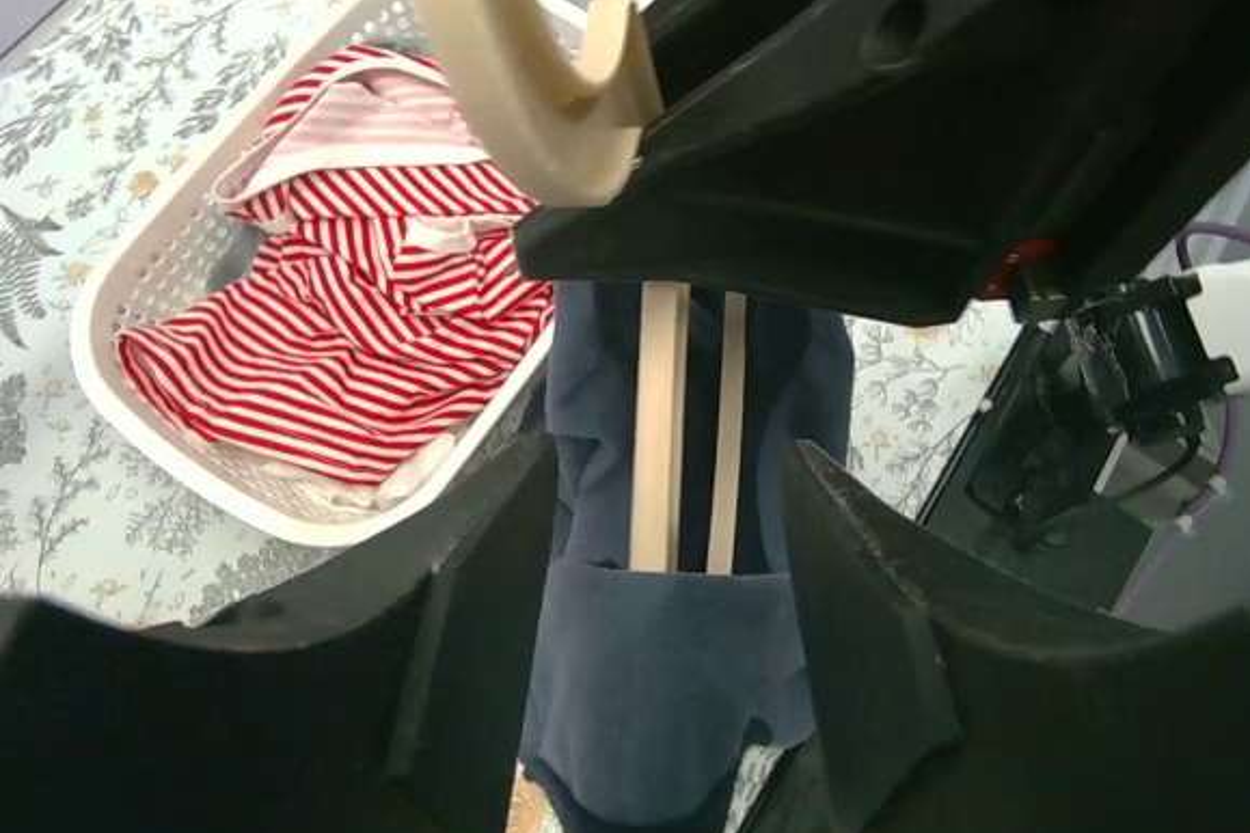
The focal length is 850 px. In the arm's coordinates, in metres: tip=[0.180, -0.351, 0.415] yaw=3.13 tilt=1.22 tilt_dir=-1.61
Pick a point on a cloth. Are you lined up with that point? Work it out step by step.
Cloth: pixel (663, 672)
Where the gripper would land, going straight down: (665, 456)
Error right in the picture: about 0.000 m
Error up in the picture: about -0.036 m
Picture right, in the arm's axes = (cos(yaw), sin(yaw)) = (cos(3.13), sin(3.13)) = (-1.000, 0.012)
Picture up, in the arm's axes = (-sin(yaw), cos(yaw)) = (-0.012, -1.000)
Move = error right * picture right + error up * picture up = 0.000 * (-1.000, 0.012) + (-0.036) * (-0.012, -1.000) = (0.000, 0.036) m
Target = tip + move = (0.180, -0.351) + (0.000, 0.036) = (0.180, -0.315) m
Length of the move = sqrt(0.000^2 + 0.036^2) = 0.036 m
Lined up (within 0.02 m)? 0.036 >= 0.02, so no
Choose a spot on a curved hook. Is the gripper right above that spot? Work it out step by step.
Curved hook: pixel (558, 121)
Where the gripper would land, going straight down: (665, 456)
Error right in the picture: about -0.016 m
Error up in the picture: about 0.023 m
Picture right, in the arm's axes = (cos(yaw), sin(yaw)) = (cos(3.13), sin(3.13)) = (-1.000, 0.012)
Picture up, in the arm's axes = (-sin(yaw), cos(yaw)) = (-0.012, -1.000)
Move = error right * picture right + error up * picture up = -0.016 * (-1.000, 0.012) + 0.023 * (-0.012, -1.000) = (0.016, -0.023) m
Target = tip + move = (0.180, -0.351) + (0.016, -0.023) = (0.196, -0.374) m
Length of the move = sqrt(0.016^2 + (-0.023)^2) = 0.028 m
Lined up (within 0.02 m)? 0.028 >= 0.02, so no
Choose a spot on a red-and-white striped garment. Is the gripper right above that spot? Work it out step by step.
Red-and-white striped garment: pixel (381, 316)
Where the gripper would land, going straight down: (665, 456)
Error right in the picture: about -0.149 m
Error up in the picture: about 0.157 m
Picture right, in the arm's axes = (cos(yaw), sin(yaw)) = (cos(3.13), sin(3.13)) = (-1.000, 0.012)
Picture up, in the arm's axes = (-sin(yaw), cos(yaw)) = (-0.012, -1.000)
Move = error right * picture right + error up * picture up = -0.149 * (-1.000, 0.012) + 0.157 * (-0.012, -1.000) = (0.147, -0.159) m
Target = tip + move = (0.180, -0.351) + (0.147, -0.159) = (0.327, -0.510) m
Length of the move = sqrt(0.147^2 + (-0.159)^2) = 0.217 m
Lined up (within 0.02 m)? 0.217 >= 0.02, so no
